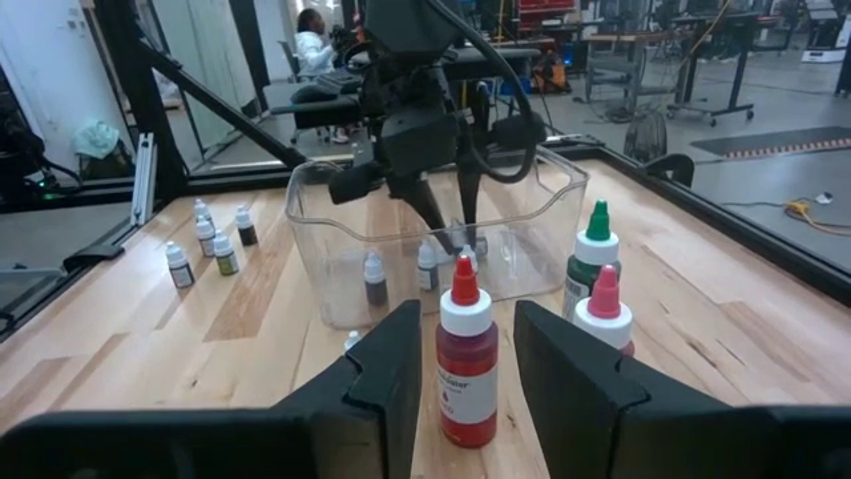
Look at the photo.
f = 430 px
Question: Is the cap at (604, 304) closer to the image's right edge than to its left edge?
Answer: yes

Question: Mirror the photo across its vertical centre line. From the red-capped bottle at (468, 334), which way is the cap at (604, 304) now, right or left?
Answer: left

